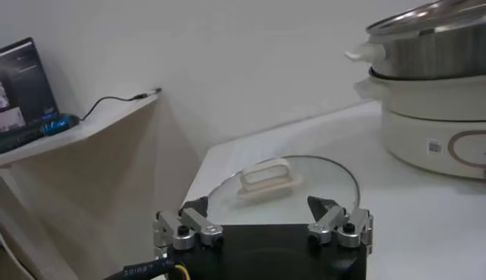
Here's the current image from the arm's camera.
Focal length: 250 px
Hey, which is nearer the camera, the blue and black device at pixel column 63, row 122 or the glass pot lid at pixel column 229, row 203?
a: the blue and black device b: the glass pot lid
b
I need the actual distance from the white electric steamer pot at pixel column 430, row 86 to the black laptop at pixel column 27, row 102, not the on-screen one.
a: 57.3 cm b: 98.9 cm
b
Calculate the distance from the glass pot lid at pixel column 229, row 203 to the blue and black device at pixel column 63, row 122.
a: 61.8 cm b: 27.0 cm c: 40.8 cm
c
